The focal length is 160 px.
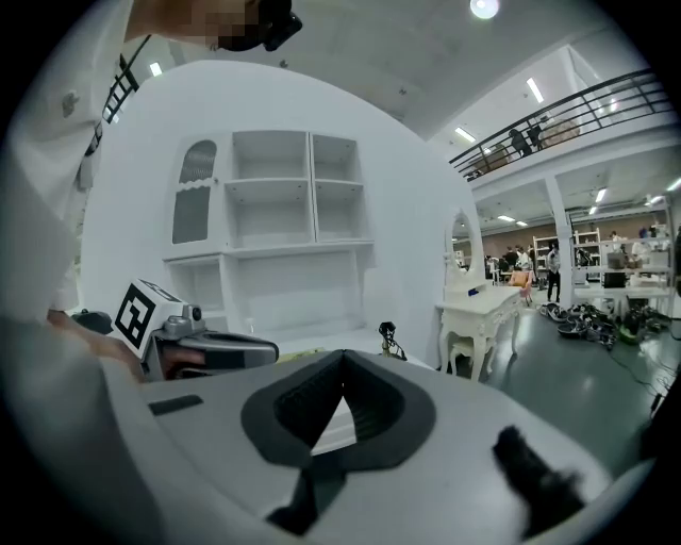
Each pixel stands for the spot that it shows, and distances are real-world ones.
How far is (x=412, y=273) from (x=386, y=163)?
3.008ft

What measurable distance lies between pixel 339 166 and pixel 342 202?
29.9cm

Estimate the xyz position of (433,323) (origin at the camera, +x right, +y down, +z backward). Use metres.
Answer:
(0.813, 0.465, -1.285)

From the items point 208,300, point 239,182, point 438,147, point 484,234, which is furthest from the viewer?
point 484,234

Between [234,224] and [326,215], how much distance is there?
1.773 ft

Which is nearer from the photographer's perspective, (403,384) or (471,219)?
(403,384)

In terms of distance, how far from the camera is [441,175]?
4.539ft

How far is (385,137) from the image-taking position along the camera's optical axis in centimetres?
116.2

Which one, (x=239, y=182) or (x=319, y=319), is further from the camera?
(x=319, y=319)

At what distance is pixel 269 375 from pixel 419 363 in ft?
2.21

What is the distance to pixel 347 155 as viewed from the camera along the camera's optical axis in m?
0.94

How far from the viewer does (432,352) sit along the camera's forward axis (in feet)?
4.23

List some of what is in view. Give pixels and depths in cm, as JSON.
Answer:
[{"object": "lamp", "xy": [392, 339], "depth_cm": 56.8}]

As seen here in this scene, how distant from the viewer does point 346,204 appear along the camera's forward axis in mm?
1022

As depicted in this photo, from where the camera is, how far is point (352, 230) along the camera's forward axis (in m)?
1.01

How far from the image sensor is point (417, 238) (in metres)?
1.22

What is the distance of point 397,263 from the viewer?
1.15 meters

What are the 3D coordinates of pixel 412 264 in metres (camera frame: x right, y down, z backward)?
(0.548, -0.051, -1.199)
